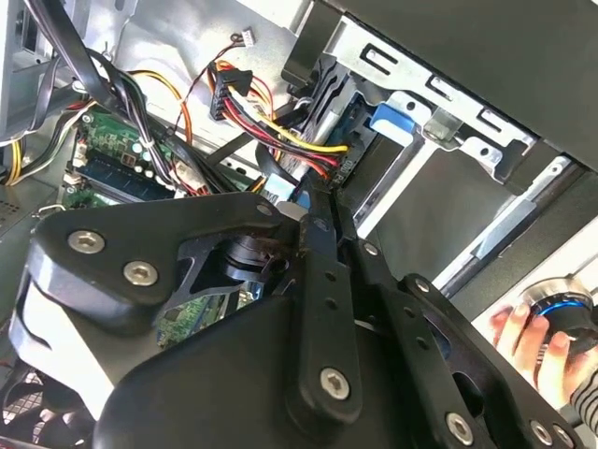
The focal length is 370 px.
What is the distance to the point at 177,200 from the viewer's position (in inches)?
3.76

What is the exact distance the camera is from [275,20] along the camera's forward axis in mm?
113

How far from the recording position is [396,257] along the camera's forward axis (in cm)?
25.6

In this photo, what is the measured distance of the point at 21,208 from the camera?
300 millimetres

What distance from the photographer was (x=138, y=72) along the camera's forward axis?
26.7 centimetres

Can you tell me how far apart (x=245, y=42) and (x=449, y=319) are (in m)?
0.238

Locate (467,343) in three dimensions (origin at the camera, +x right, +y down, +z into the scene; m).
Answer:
(0.046, 0.033, 0.099)

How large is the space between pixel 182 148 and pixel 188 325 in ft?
0.784

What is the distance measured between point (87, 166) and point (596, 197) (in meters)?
0.317

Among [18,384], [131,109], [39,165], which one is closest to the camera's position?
[131,109]

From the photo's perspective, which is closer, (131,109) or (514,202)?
(514,202)

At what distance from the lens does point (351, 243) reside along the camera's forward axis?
12.7 cm

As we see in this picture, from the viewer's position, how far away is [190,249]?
0.292 feet

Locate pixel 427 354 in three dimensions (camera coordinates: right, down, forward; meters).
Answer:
(0.028, 0.028, 0.080)

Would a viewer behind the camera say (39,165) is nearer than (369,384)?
No

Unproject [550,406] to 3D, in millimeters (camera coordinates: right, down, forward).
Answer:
(59, 43, 86)

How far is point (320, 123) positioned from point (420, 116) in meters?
0.043

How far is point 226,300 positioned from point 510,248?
23.7 cm

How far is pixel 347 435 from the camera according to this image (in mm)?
62

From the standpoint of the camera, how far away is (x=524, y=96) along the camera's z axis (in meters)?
0.117

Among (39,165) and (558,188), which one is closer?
(558,188)

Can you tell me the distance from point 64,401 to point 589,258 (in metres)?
0.512

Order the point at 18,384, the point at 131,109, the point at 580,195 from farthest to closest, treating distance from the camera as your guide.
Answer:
the point at 18,384
the point at 131,109
the point at 580,195
